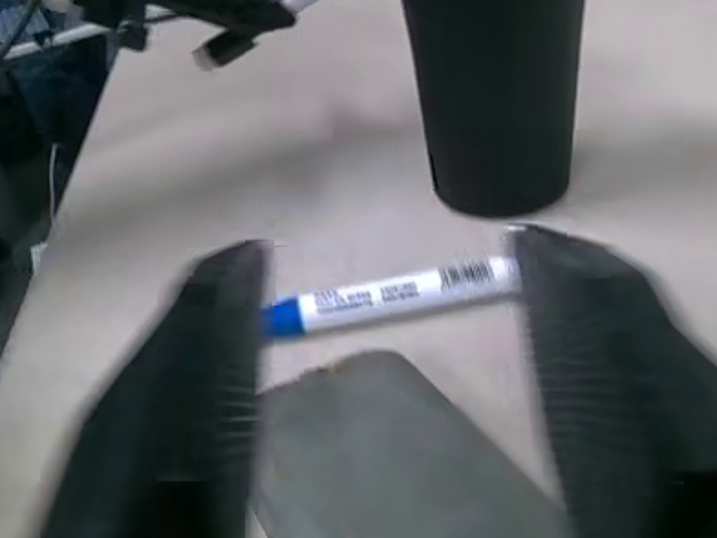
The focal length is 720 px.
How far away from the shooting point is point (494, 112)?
0.297 meters

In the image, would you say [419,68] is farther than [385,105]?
No

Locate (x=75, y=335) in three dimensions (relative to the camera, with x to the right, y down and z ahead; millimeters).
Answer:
(-116, 27, 295)

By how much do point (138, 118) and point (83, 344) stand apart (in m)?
0.250

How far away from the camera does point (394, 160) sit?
1.254 feet

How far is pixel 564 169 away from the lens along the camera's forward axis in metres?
0.322

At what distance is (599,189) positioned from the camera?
0.330 m

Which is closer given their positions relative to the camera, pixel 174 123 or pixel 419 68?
pixel 419 68

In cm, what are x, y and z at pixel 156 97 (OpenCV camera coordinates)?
(-14.9, -12.7, 52.3)

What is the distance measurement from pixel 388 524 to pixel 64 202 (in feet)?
0.957

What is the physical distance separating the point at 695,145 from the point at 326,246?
0.184m

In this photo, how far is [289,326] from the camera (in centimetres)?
27.2

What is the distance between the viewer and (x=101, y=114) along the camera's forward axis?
0.509m

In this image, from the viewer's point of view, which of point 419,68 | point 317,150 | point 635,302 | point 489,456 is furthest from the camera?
point 317,150

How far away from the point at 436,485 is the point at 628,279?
4.49 inches

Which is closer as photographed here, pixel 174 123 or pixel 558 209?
pixel 558 209

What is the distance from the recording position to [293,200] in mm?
361

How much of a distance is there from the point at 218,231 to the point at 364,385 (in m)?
0.158

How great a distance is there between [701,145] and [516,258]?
285mm

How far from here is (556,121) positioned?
304mm

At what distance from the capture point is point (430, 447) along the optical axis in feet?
0.640

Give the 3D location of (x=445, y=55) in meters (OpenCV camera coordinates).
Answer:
(0.035, -0.086, 0.289)

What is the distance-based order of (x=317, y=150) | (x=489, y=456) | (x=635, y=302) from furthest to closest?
(x=317, y=150), (x=489, y=456), (x=635, y=302)
